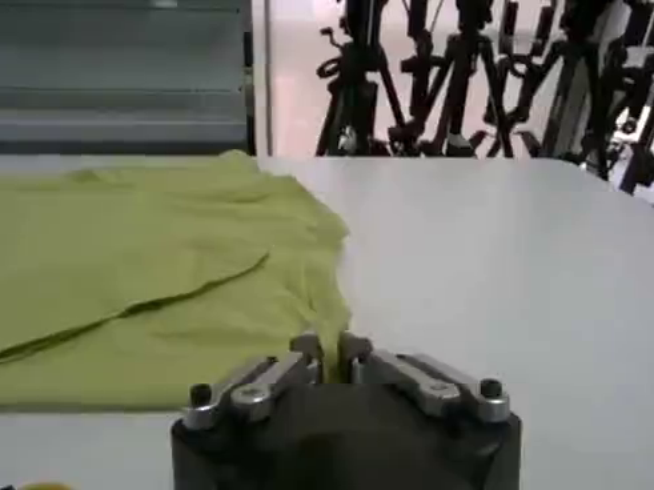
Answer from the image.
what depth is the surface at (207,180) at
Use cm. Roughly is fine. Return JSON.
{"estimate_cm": 44}
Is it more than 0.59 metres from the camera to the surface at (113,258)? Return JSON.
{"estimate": false}
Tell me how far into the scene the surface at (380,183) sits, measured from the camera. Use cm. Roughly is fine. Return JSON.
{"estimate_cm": 46}
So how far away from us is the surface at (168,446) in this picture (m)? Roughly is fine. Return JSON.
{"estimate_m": 0.17}
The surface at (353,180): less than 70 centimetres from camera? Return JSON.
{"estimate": true}
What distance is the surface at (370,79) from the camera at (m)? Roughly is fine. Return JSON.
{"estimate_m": 1.10}
